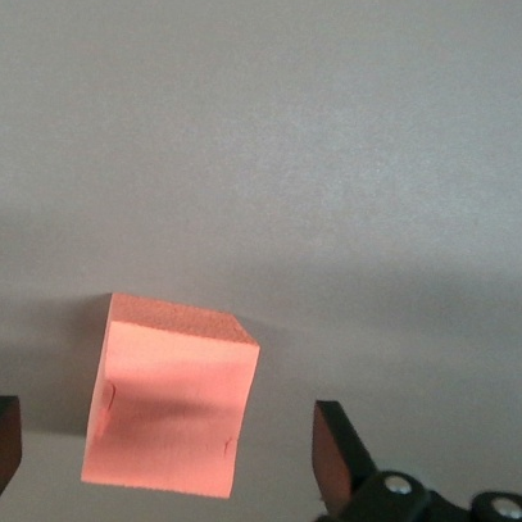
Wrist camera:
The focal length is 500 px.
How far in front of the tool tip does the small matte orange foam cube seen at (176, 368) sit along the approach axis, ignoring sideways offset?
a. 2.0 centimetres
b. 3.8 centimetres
a.
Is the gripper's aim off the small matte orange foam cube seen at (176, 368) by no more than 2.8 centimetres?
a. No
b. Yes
b.
